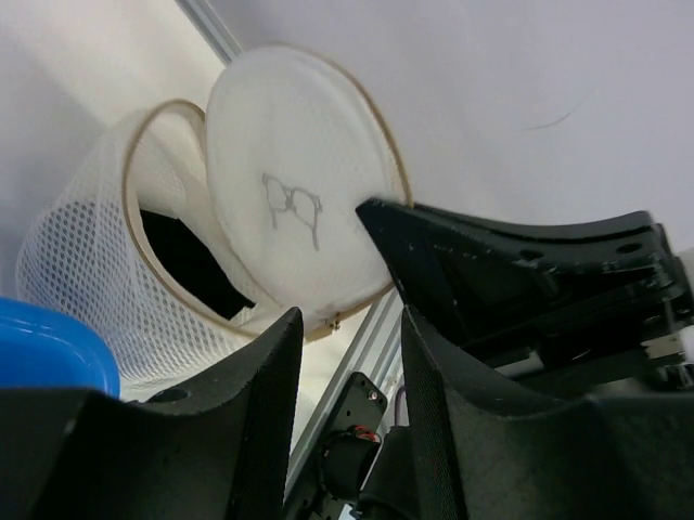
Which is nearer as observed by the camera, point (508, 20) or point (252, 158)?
point (252, 158)

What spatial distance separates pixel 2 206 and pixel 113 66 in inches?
5.86

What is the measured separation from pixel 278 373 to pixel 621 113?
0.407m

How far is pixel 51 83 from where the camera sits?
12.68 inches

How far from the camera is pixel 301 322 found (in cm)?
14.4

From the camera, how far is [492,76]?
40.3cm

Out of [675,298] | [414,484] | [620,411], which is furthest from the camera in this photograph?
[414,484]

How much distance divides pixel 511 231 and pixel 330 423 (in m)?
0.348

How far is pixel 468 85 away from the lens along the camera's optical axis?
41.9cm

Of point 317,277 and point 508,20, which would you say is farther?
point 508,20

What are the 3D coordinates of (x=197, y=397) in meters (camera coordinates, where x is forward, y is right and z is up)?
(0.074, -0.027, -0.024)

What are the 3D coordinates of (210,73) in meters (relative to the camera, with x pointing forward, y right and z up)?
(0.423, -0.142, 0.189)

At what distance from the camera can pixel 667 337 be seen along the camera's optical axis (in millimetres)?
143

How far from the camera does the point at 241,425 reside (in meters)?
0.069

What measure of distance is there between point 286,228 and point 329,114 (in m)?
0.073

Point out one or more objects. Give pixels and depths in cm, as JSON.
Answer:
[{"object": "dark garment", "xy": [190, 260], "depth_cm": 33.3}]

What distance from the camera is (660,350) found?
0.476 ft

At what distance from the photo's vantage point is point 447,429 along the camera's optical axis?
71mm
